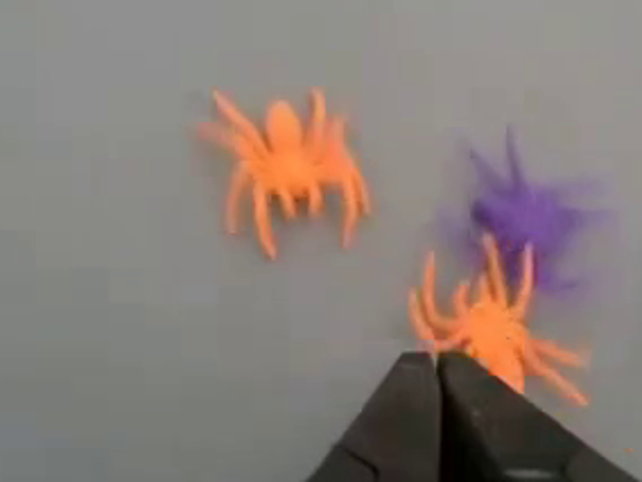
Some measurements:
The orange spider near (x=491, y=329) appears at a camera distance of 0.12 m.
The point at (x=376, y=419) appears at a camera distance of 0.08 m.
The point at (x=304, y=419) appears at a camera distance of 0.11 m.
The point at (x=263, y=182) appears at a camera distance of 0.13 m.
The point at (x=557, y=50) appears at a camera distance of 0.15 m.
